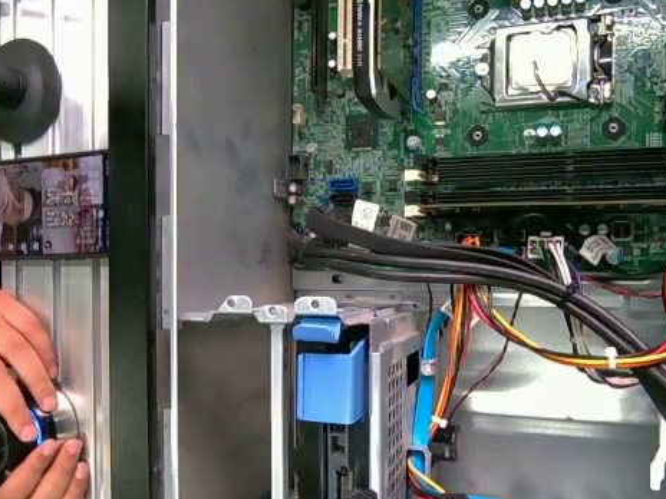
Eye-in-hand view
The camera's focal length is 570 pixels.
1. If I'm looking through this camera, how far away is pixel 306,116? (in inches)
14.8 in.
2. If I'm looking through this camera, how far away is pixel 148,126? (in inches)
9.0 in.
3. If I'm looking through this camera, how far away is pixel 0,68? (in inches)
18.1 in.
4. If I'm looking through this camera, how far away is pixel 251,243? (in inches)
13.3 in.
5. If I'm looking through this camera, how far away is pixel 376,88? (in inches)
11.4 in.
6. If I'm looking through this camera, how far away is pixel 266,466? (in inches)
13.4 in.
